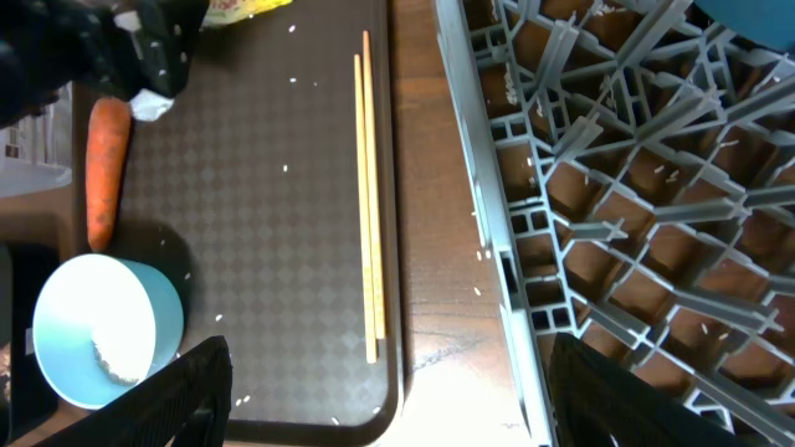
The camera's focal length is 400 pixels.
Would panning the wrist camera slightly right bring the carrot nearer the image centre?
no
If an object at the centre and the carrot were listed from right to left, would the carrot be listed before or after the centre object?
after
